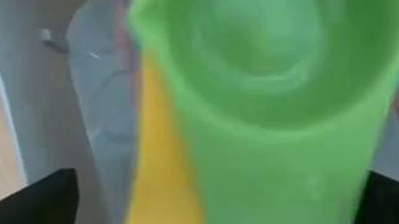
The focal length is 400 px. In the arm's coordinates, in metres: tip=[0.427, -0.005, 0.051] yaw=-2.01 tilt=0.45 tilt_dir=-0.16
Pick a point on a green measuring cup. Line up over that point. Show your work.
Green measuring cup: pixel (292, 40)
Where the gripper would land: (209, 183)
Error right in the image: about 0.021 m
Error up in the image: about 0.036 m
Image right, in the arm's axes = (cos(yaw), sin(yaw)) = (cos(-2.01), sin(-2.01)) = (-0.425, -0.905)
Image up, in the arm's axes = (-sin(yaw), cos(yaw)) = (0.905, -0.425)
Move = error right * image right + error up * image up = 0.021 * (-0.425, -0.905) + 0.036 * (0.905, -0.425) = (0.024, -0.034) m
New position = tip + move = (0.427, -0.005) + (0.024, -0.034) = (0.451, -0.039) m
Distance to move = sqrt(0.024^2 + (-0.034)^2) = 0.042 m
Lined up to begin with (within 0.02 m)? 0.042 >= 0.02, so no
